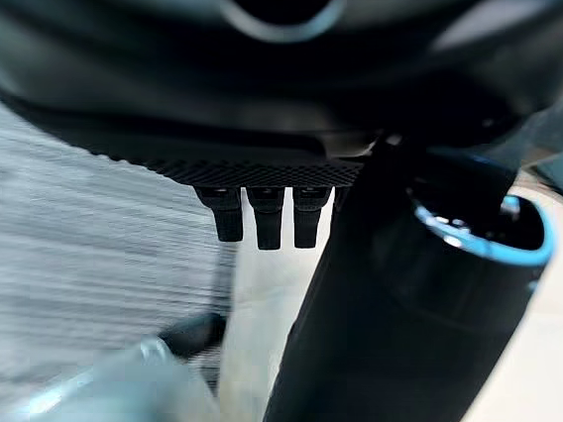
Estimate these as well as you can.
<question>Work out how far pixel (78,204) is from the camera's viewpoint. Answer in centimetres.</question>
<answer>around 62.3 centimetres</answer>
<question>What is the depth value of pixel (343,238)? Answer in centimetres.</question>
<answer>around 6.9 centimetres</answer>
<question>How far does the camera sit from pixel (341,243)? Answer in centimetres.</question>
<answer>around 6.9 centimetres</answer>
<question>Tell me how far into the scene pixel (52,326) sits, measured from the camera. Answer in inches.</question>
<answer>around 21.7 inches</answer>
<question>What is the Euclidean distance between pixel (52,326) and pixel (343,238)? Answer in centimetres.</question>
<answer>around 67.1 centimetres</answer>
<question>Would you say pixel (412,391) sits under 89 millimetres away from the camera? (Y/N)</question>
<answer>Y</answer>
